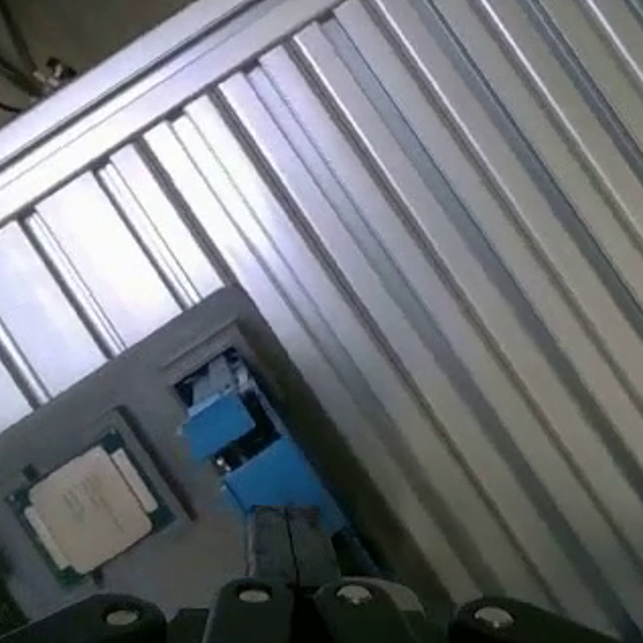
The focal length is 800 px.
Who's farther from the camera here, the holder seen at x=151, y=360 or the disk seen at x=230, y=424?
The holder.
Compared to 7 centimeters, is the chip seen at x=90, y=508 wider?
No.
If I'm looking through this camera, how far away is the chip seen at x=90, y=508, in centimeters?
About 32.5 centimeters.
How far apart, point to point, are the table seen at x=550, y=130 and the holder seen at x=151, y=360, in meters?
About 0.203 meters.
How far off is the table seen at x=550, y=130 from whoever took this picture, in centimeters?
About 35.3 centimeters.
